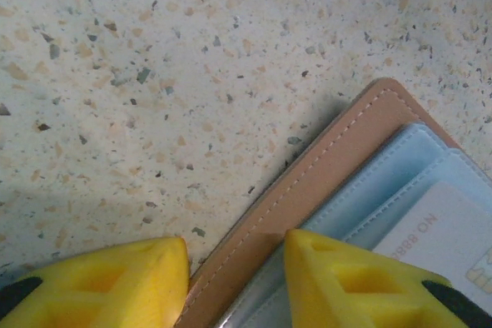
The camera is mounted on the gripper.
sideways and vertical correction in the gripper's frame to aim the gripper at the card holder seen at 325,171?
2.7 cm to the right / 2.1 cm up
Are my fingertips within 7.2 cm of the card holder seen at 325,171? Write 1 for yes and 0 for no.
1
